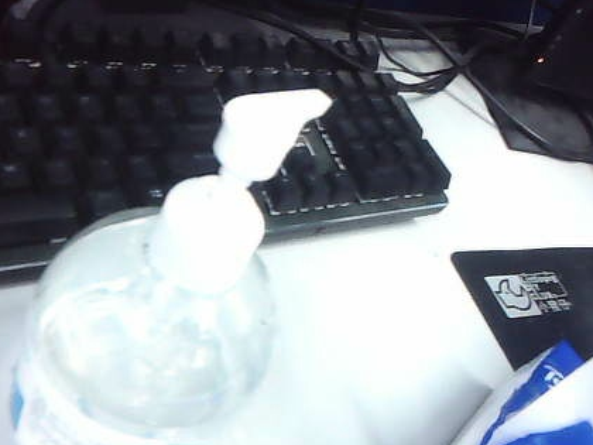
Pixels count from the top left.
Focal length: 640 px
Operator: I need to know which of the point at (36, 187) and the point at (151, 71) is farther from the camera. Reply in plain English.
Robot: Seen from the camera, of the point at (36, 187) and the point at (151, 71) the further one is the point at (151, 71).
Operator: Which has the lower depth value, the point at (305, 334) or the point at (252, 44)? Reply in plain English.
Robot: From the camera's viewpoint, the closer of the point at (305, 334) and the point at (252, 44) is the point at (305, 334).
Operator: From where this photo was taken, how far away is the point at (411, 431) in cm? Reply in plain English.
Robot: The depth of the point at (411, 431) is 31.9 cm.
